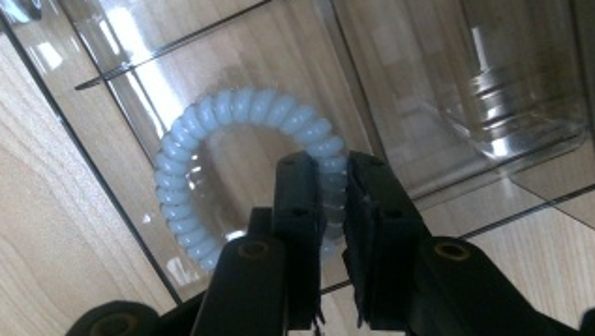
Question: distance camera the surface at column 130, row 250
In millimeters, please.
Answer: 132 millimeters.

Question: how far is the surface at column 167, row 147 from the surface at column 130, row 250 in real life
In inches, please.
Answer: 2.2 inches.

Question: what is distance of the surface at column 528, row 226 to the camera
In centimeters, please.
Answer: 14.6 centimeters.

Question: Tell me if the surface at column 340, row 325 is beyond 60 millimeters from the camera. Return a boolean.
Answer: True

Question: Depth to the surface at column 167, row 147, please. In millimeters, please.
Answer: 93 millimeters.

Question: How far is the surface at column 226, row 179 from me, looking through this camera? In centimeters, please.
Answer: 12.7 centimeters.

